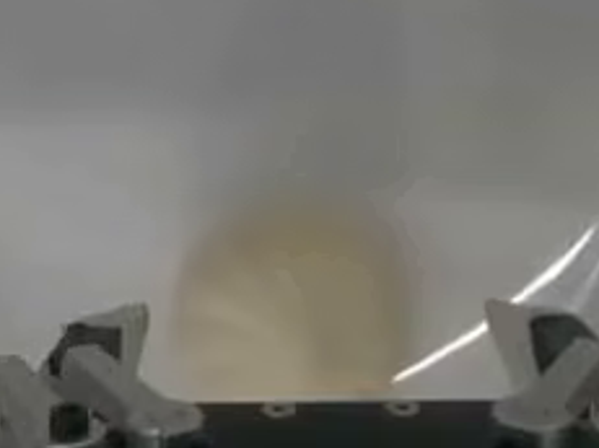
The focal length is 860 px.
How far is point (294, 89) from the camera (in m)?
0.290
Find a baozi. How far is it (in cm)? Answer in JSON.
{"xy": [289, 296], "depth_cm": 29.3}
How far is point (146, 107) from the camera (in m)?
0.285
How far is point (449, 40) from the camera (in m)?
0.294
